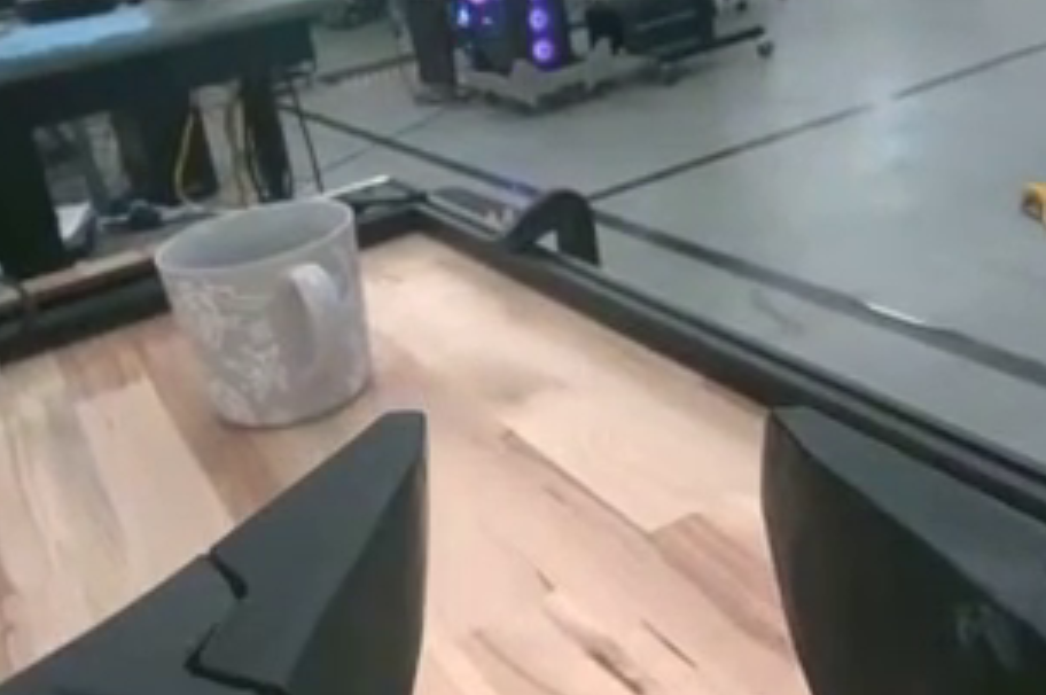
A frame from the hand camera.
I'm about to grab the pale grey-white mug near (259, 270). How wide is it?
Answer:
9.1 centimeters
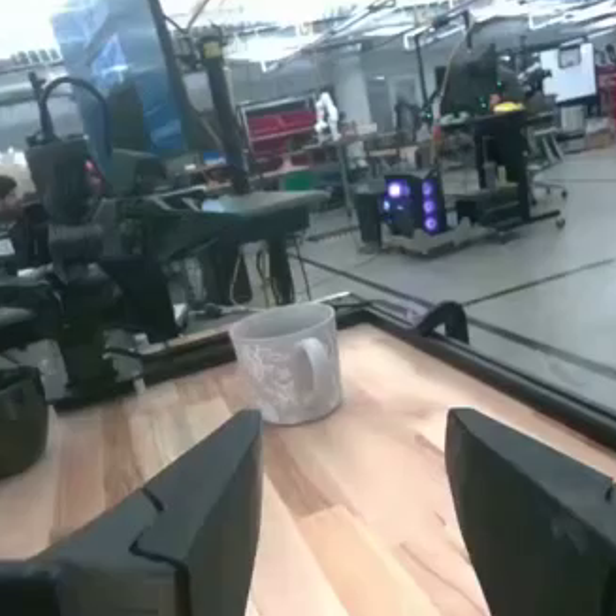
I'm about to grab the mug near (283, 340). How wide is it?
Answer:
9.0 centimeters
